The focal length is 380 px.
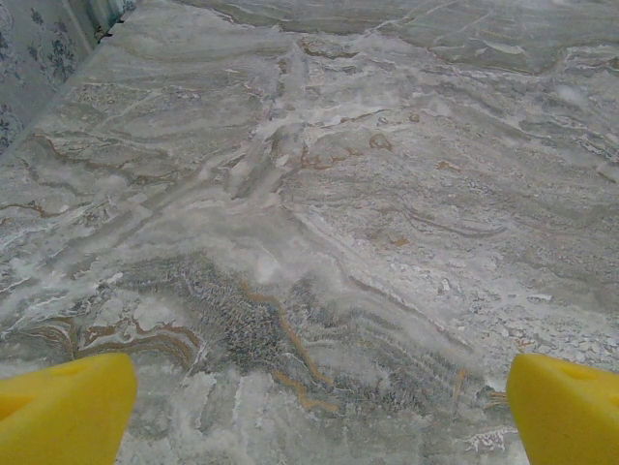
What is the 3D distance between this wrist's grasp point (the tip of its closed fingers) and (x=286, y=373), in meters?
0.063

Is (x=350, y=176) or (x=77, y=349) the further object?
(x=350, y=176)

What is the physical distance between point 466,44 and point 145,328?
1.011 ft

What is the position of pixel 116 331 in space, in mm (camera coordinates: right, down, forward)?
(-87, 43, 165)

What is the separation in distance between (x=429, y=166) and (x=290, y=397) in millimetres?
147

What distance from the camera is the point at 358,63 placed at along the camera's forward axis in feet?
0.953

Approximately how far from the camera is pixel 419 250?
0.605 ft

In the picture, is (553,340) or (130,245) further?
(130,245)

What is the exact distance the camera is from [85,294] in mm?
177

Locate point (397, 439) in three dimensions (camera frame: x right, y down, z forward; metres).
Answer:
(0.030, 0.074, 0.136)

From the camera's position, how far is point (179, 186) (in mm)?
218

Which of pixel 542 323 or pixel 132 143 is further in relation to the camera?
pixel 132 143

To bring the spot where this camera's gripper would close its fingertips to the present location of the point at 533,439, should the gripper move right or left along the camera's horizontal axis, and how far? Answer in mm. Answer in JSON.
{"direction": "right", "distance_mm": 47}

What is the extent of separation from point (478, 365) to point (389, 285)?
0.049m

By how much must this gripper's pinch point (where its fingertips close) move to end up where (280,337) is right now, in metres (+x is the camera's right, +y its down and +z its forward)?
(-0.016, 0.009, 0.068)

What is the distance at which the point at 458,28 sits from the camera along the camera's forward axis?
0.319 metres

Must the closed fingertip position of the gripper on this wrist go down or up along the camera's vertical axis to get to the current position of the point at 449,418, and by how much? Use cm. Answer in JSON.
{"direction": "down", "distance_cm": 3.3}

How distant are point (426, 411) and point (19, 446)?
0.124 meters

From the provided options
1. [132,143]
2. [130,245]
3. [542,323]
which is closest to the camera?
[542,323]

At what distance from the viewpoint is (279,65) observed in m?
0.294

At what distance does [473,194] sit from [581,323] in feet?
0.262

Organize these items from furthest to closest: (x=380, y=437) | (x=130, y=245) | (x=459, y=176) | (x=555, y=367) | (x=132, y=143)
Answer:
(x=132, y=143)
(x=459, y=176)
(x=130, y=245)
(x=380, y=437)
(x=555, y=367)

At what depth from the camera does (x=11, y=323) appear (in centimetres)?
16.9

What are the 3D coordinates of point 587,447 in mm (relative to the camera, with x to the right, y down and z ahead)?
(49, 38, 67)

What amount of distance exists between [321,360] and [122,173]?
0.164m

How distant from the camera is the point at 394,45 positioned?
12.06 inches

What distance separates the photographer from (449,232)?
0.190 m
